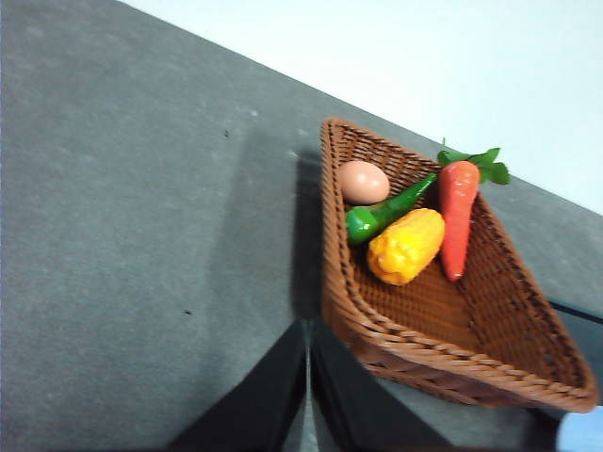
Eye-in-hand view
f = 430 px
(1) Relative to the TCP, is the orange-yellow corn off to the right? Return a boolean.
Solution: true
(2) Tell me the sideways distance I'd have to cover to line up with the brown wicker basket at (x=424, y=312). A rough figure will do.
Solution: Close to 4 inches right.
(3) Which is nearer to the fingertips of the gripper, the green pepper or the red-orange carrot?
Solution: The green pepper, it's closer.
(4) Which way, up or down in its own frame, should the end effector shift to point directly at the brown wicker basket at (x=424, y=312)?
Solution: Go down.
